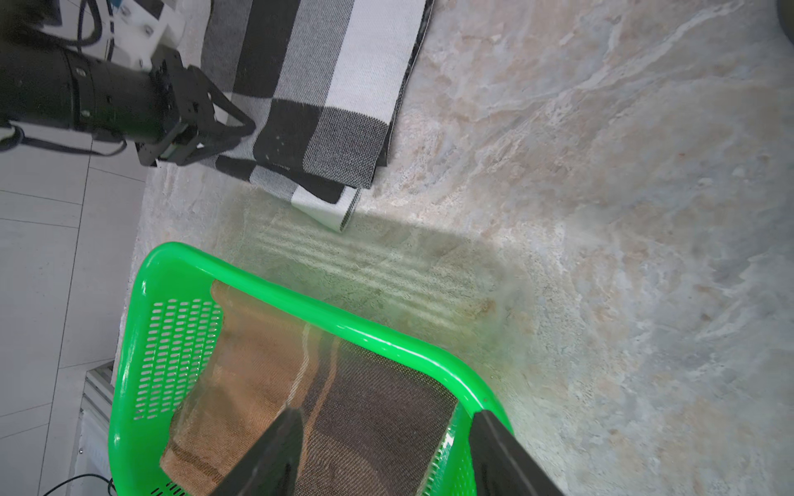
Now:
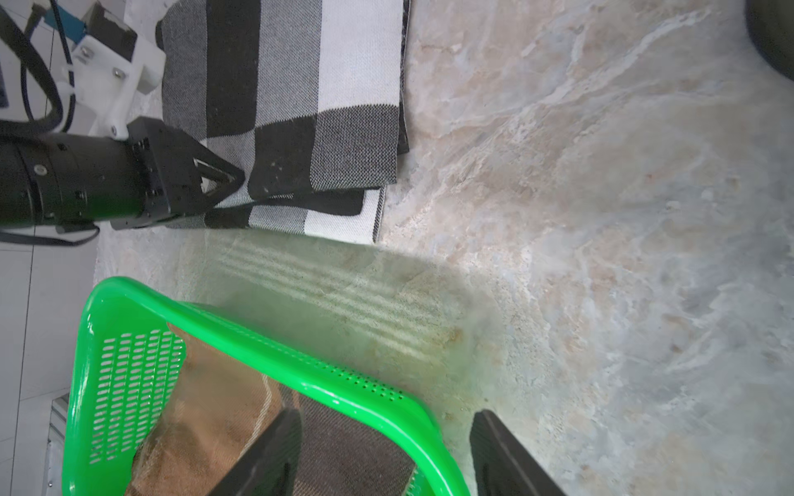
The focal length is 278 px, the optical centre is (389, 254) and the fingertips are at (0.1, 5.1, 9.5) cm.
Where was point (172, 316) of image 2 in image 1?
[225, 275]
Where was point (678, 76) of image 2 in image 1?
[712, 62]
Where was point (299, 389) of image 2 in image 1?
[350, 337]
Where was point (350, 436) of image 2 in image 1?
[385, 397]
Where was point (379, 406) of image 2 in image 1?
[427, 350]
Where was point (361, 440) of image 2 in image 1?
[396, 400]
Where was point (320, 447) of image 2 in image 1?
[355, 408]
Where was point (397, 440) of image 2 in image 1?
[443, 381]
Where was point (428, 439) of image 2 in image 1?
[473, 379]
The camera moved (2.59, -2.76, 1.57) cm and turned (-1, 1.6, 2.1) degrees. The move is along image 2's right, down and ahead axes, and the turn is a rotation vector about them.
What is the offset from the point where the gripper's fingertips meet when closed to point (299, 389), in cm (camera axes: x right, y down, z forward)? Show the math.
In image 1: (350, 337)
Lens distortion: small
With the camera's turn undone = (350, 337) rotated by (1, -1.6, -2.1) degrees = (345, 334)
Shift in y = 334 - 389 = -55 px
Pixels from centre = 334 - 254 = 80 px
Depth = (focal length * move down - pixels from centre * move ahead) / shift = (278 * (-2.76) - 80 * 1.57) / (-55) = (-767.28 - 125.6) / (-55) = -892.88 / (-55) = 16.2 cm
Right of the camera ~ -5.2 cm
Down from the camera ~ 7.3 cm
From the fingertips = (right, down, depth) - fingertips = (-5.2, 7.3, 16.2) - (0.1, 5.1, 9.5) = (-5.3, 2.2, 6.7) cm
Between the fingers? no
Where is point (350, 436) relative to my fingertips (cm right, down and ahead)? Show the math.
In image 1: (385, 397)
Lens distortion: small
With the camera's turn undone = (385, 397) rotated by (1, -1.6, -2.1) degrees = (382, 391)
Shift in y = 391 - 436 = -45 px
Pixels from centre = 391 - 254 = 137 px
Depth = (focal length * move down - pixels from centre * move ahead) / shift = (278 * (-2.76) - 137 * 1.57) / (-45) = (-767.28 - 215.09) / (-45) = -982.37 / (-45) = 21.8 cm
Right of the camera ~ -3.0 cm
Down from the camera ~ 13.3 cm
From the fingertips = (right, down, depth) - fingertips = (-3.0, 13.3, 21.8) - (0.1, 5.1, 9.5) = (-3.1, 8.2, 12.3) cm
Between the fingers? no
